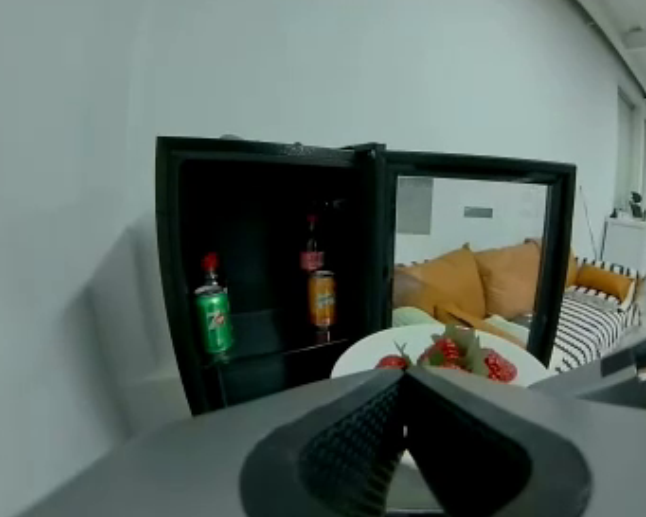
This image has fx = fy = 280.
**Question:** How far is pixel (457, 171) away from the fridge at (266, 285)? Report lengths in m. Just the number.
**Answer:** 0.522

**Question:** From the camera, how far is pixel (175, 171)? Report lengths in m. Just the number.
**Answer:** 0.419

**Question:** What's the distance to the fridge at (266, 285) from the camera position? Report lengths in m. Just the number.
**Answer:** 0.737

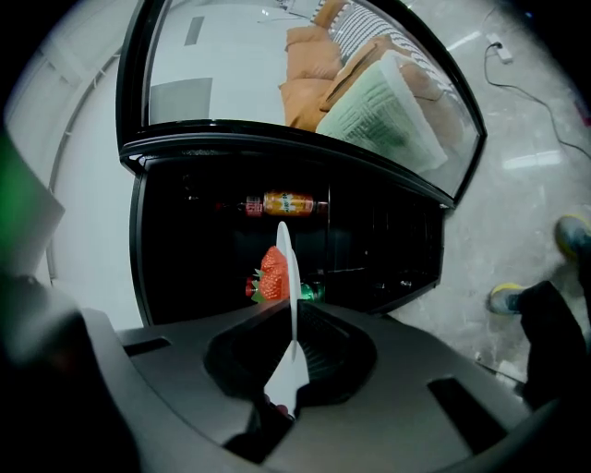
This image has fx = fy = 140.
**Question:** How far is pixel (246, 246) away from pixel (353, 268)? Report lengths in m. Just the number.
**Answer:** 0.502

**Question:** From the camera, how far is pixel (385, 168)? Report lengths in m. Just the number.
**Answer:** 0.235

**Question:** What's the distance to pixel (415, 153) from the camera position? Report lengths in m. Just the number.
**Answer:** 0.328

